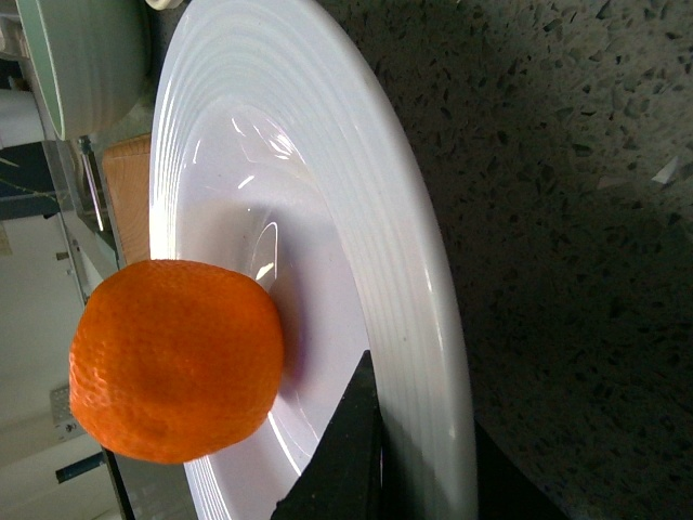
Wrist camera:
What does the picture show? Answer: A sideways close-up shows an orange fruit over a shiny white dish on a speckled grey counter, with a dark gripper part at the bottom edge.
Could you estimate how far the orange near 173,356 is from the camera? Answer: 131 mm
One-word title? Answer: Kitchen
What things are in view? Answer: An orange fruit, a white dish, a pale green container, a brown wooden-looking object, a speckled countertop and a dark gripper part are in view.
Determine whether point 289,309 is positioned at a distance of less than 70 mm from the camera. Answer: no
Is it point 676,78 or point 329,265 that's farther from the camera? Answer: point 329,265
